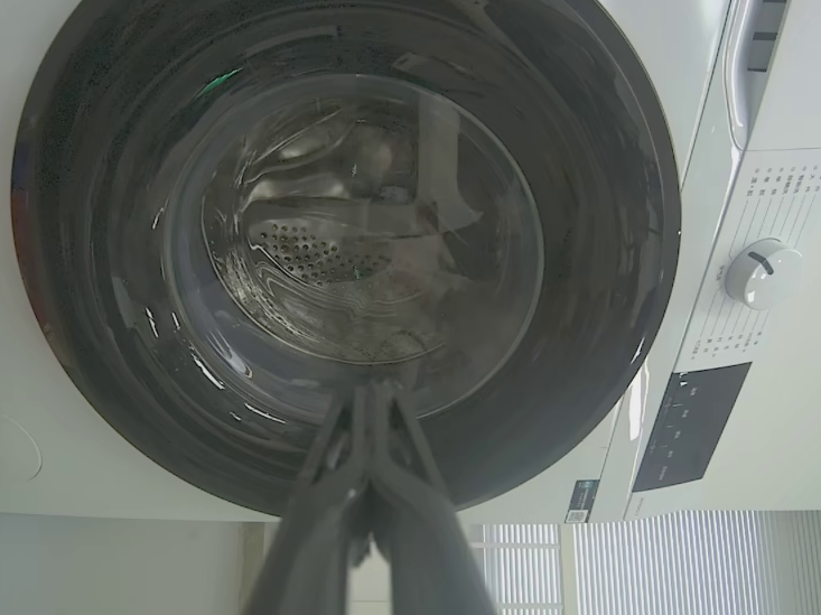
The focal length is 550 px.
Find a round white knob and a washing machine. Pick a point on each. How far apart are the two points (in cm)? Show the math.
Round white knob: pixel (767, 270), depth ~ 44.1 cm
Washing machine: pixel (254, 188), depth ~ 45.9 cm
Offset in the image plane ~ 42.9 cm
Depth offset = 45.9 - 44.1 = 1.8 cm
Distance = sqrt(offset in the image plane**2 + depth offset**2) = sqrt(42.9**2 + 1.8**2) = 42.9 cm
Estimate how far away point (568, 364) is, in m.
0.456
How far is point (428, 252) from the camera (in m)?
0.474
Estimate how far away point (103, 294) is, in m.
0.427
